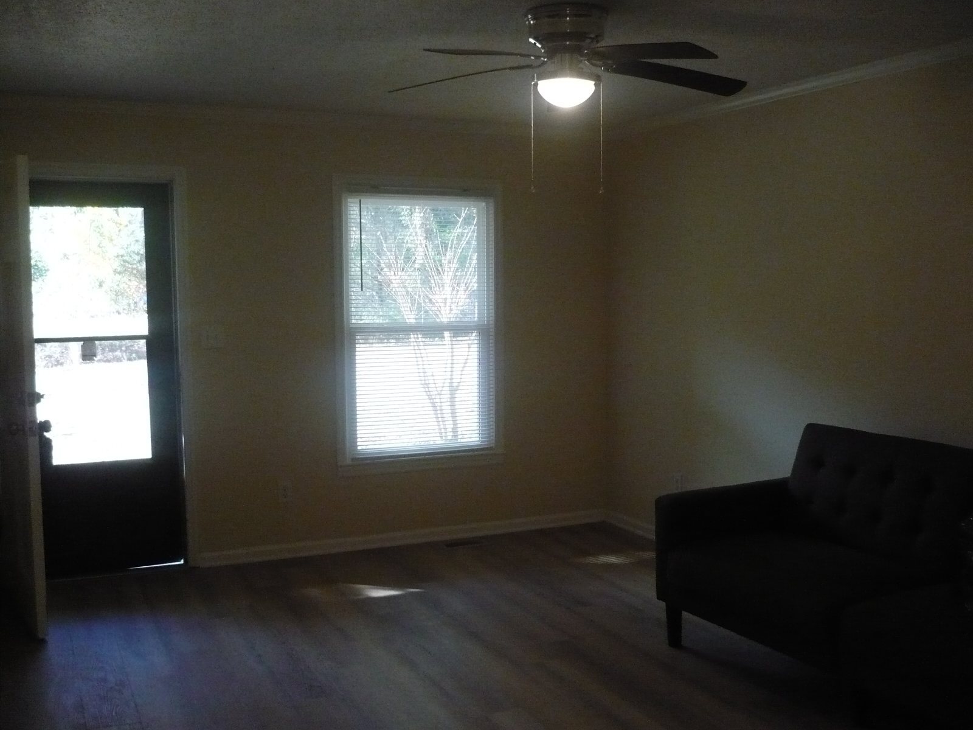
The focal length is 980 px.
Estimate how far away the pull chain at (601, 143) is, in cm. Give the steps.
Endpoints: (601, 79), (601, 193)
Physical span ~ 39.5 cm
Apparent span = 193 - 79 = 114 px
Depth = focal length * physical span / apparent span = 980 * 39.5 / 114 = 339.6 cm
